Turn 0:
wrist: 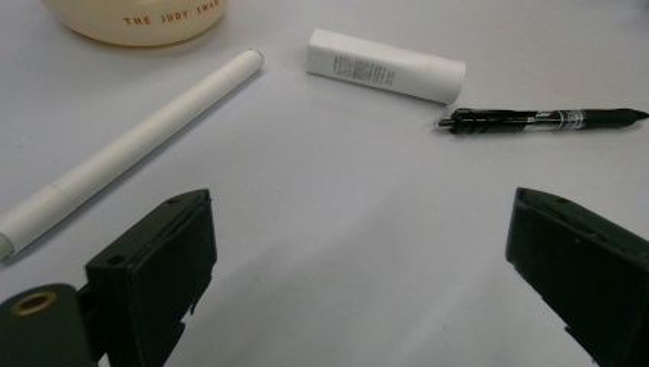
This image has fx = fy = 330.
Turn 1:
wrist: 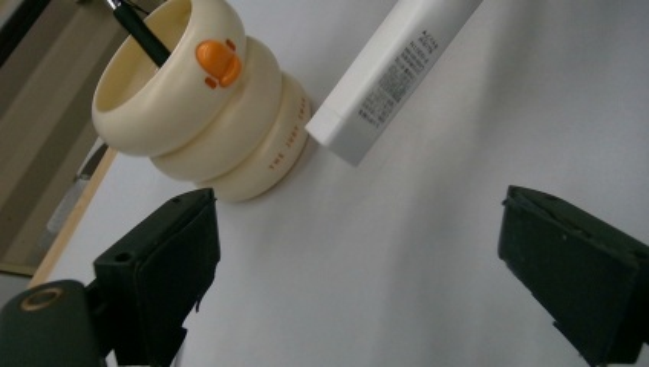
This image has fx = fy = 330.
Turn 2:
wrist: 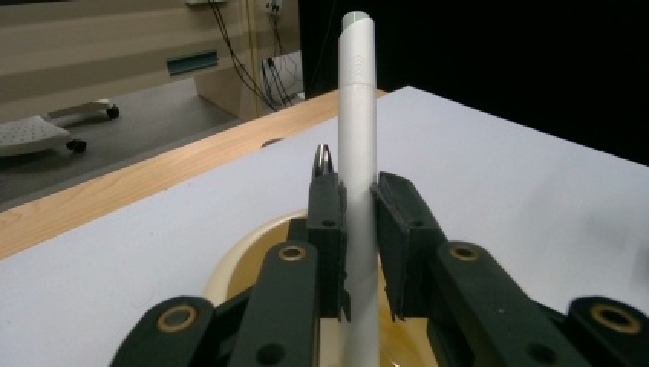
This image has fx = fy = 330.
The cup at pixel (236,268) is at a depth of 11.9cm.
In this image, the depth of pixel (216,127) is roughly 168.7cm.
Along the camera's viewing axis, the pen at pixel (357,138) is 9.8cm out.
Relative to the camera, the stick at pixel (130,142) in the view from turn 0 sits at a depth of 14.1cm.
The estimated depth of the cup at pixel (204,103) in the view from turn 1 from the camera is 16.0cm.
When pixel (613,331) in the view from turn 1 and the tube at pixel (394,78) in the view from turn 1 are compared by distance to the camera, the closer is pixel (613,331) in the view from turn 1.
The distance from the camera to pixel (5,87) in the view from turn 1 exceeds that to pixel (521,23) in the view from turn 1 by 86.9cm.
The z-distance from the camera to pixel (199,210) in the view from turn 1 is 8.2cm.
